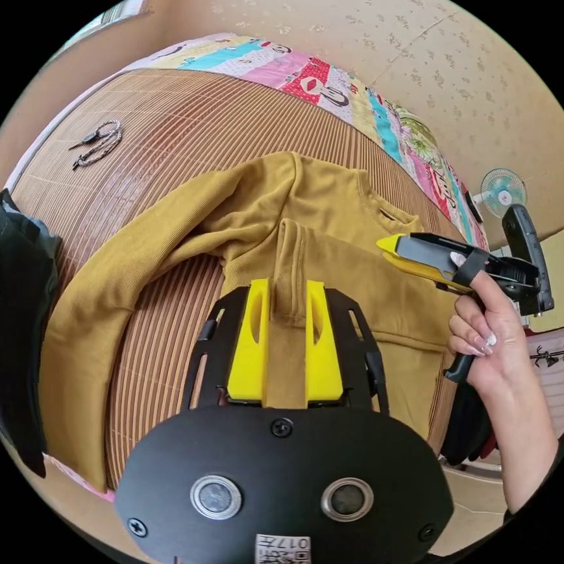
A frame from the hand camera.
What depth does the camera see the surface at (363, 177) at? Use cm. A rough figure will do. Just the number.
28
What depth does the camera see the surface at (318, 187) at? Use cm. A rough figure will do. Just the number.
25
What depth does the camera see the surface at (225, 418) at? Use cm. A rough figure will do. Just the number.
5
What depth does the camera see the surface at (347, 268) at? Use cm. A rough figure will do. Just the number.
23
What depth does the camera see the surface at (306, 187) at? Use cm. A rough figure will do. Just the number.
24
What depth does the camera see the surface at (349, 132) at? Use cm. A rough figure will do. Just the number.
35
